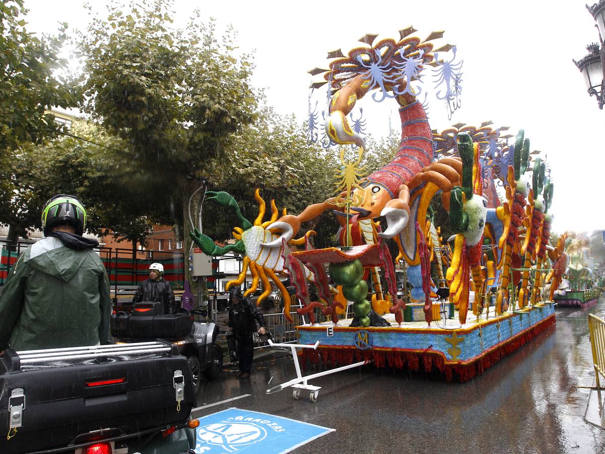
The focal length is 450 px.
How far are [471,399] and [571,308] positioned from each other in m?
22.6

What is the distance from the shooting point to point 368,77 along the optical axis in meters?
9.30

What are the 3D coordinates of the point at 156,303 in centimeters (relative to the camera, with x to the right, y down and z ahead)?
(-229, 119, 703)

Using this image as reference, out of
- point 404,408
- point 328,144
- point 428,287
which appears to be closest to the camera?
point 404,408

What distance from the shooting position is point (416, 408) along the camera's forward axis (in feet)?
20.1

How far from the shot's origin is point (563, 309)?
2463 cm

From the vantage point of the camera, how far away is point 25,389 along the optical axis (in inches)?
95.1

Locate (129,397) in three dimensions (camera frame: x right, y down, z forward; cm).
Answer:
(-104, 103, 272)

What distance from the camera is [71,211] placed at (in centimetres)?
344

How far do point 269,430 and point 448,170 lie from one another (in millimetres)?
5673

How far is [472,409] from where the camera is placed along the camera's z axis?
598 cm

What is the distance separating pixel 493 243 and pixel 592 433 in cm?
782

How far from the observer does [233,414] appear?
239 inches

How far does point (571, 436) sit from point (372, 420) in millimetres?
2219

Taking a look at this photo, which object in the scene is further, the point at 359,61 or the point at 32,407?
the point at 359,61

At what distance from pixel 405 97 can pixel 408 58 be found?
1.38 meters

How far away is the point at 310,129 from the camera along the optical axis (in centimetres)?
1026

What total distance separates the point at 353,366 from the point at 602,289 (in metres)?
39.8

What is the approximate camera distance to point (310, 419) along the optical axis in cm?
576

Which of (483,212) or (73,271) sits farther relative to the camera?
(483,212)

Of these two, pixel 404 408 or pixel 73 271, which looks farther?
pixel 404 408

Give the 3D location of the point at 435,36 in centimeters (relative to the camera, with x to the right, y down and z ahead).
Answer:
(259, -369, 866)

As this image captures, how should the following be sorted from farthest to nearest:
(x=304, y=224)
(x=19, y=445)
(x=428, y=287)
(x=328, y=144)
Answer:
1. (x=304, y=224)
2. (x=328, y=144)
3. (x=428, y=287)
4. (x=19, y=445)
